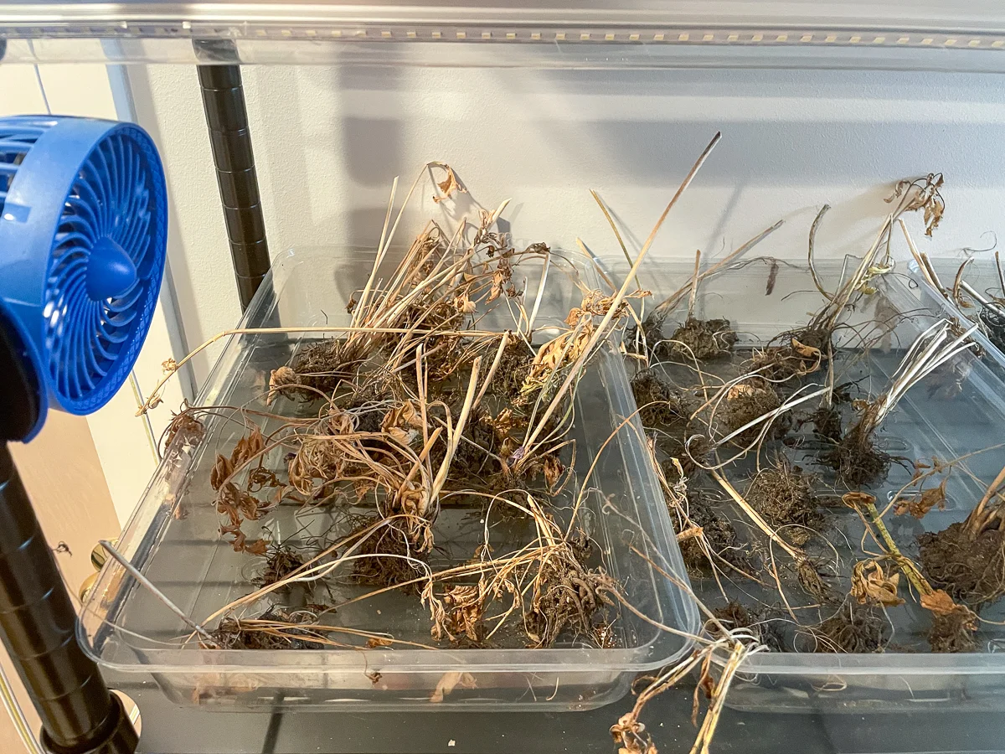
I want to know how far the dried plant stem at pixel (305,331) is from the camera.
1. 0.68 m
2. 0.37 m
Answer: 1.
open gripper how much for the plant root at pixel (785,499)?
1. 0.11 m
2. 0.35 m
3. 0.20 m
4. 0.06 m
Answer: 4.
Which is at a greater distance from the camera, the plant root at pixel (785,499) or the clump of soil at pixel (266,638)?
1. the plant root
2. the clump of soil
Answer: 1.
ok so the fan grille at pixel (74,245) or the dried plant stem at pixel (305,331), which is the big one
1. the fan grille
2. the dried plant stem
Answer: 2.
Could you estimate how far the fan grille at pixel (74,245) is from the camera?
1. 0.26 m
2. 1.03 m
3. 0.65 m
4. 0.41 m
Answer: 4.
